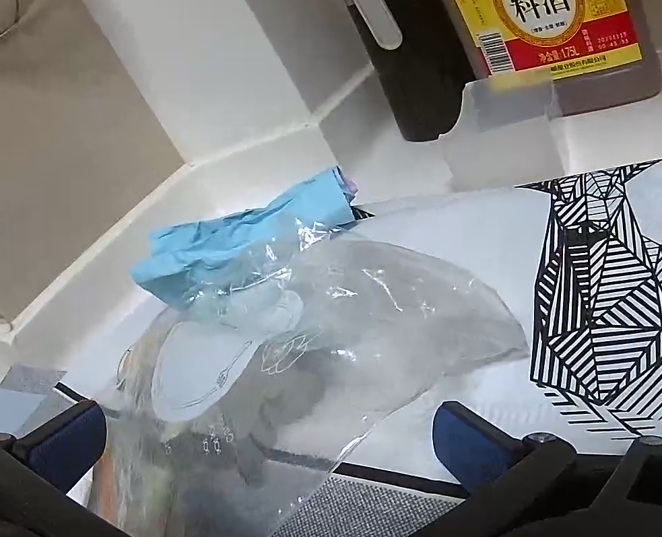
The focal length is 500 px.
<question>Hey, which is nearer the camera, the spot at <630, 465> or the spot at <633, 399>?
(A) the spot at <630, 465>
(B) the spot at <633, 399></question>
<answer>A</answer>
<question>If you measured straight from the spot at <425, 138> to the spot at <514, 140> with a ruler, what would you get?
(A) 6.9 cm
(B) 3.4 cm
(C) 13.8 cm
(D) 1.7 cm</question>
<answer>C</answer>
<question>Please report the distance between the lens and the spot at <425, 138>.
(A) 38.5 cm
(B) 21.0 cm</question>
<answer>A</answer>
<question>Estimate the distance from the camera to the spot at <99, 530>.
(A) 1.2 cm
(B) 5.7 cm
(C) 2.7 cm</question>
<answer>B</answer>
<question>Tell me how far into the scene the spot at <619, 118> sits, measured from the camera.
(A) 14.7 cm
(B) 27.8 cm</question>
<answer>B</answer>
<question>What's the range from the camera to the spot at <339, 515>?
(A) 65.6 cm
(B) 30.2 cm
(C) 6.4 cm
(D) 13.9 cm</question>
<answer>D</answer>
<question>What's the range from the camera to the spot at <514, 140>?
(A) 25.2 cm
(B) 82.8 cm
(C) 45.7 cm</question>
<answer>A</answer>
